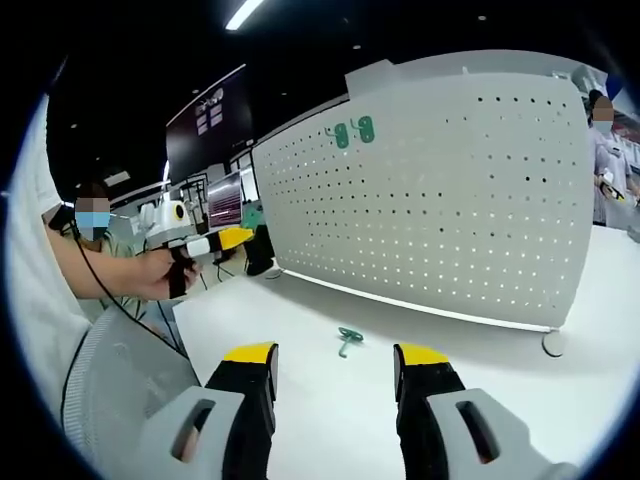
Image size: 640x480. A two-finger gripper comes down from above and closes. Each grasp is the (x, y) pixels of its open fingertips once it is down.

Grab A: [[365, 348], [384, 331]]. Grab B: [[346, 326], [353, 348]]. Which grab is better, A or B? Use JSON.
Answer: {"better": "B", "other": "misses"}

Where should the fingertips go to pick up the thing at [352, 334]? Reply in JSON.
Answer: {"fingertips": [[332, 346], [367, 329]]}

